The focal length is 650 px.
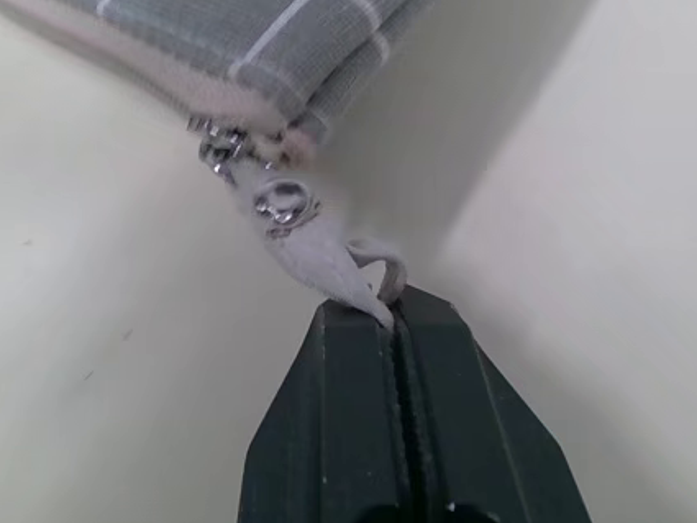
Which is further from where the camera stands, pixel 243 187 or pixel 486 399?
pixel 243 187

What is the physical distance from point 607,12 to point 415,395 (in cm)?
11.0

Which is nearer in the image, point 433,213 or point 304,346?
point 304,346

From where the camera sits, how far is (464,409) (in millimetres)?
67

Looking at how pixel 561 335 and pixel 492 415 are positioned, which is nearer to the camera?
pixel 492 415

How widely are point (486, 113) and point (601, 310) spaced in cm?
4.6

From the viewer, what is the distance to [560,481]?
0.063 m

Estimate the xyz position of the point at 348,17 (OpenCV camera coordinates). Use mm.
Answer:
(0, -38, 100)

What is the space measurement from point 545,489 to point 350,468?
18mm

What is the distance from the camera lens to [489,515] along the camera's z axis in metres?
0.058

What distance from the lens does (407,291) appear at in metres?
0.087

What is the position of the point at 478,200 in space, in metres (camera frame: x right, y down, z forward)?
(0.024, -0.012, 0.124)

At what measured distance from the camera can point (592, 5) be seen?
142 millimetres

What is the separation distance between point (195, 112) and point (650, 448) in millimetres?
89

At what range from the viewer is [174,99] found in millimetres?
112

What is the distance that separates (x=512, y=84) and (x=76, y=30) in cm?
8.7

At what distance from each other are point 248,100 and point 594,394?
0.070 m

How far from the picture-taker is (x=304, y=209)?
0.092 meters

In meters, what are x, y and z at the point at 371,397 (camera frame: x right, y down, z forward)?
(0.002, 0.014, 0.068)

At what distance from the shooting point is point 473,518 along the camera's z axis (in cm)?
5.9

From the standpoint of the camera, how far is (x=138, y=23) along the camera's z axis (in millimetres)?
108
